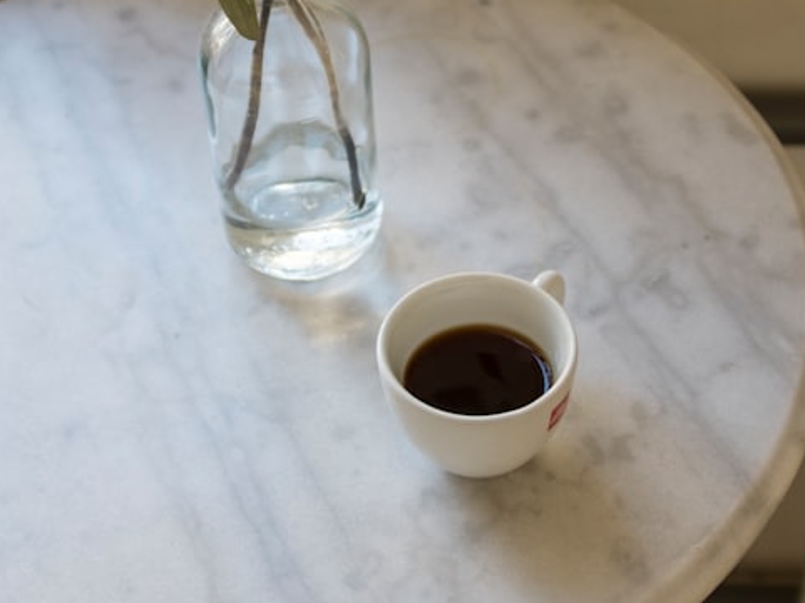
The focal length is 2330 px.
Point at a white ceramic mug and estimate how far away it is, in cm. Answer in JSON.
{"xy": [481, 310], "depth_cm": 108.2}
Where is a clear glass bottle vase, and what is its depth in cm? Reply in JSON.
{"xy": [293, 133], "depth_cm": 119.9}
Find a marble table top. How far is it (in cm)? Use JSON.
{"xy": [235, 414], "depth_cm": 109.2}
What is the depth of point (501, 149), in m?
1.207
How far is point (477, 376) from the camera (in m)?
1.064
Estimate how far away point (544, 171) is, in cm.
119.4
